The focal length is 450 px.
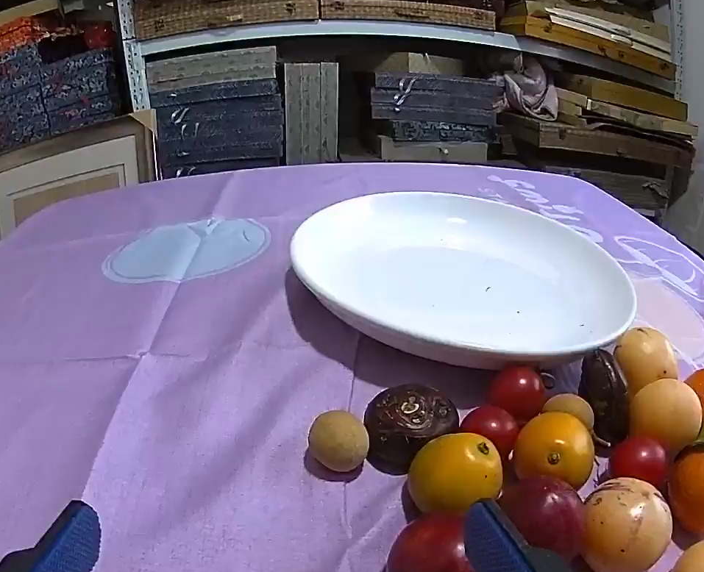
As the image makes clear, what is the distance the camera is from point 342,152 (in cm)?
146.0

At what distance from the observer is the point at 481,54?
4.766ft

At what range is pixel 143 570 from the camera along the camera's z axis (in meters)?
0.137

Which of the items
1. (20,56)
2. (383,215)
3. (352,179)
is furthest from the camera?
(20,56)

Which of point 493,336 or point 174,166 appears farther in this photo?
point 174,166

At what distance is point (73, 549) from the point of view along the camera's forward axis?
75 millimetres

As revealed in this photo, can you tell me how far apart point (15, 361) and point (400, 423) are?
271 mm

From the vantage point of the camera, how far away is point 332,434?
183mm

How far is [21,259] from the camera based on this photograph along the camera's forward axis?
0.432m

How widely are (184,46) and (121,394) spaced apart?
1.263 m

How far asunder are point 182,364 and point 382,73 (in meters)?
1.274

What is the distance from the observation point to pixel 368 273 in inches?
13.62

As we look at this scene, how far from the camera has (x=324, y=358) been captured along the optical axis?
26.2cm

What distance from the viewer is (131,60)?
3.751 ft

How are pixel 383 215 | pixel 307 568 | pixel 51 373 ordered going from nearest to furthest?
pixel 307 568 → pixel 51 373 → pixel 383 215

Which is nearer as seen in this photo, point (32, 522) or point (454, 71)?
point (32, 522)

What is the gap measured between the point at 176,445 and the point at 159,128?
1.312 m

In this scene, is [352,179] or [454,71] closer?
[352,179]

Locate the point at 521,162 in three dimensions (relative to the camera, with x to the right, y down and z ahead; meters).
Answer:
(0.589, -0.445, 1.460)

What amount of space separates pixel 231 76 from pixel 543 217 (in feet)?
3.753

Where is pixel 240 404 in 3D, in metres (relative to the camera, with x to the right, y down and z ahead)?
(-0.058, 0.062, 0.226)

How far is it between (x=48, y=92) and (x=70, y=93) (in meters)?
0.089

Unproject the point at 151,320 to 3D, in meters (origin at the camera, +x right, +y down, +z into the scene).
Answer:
(-0.143, 0.022, 0.303)
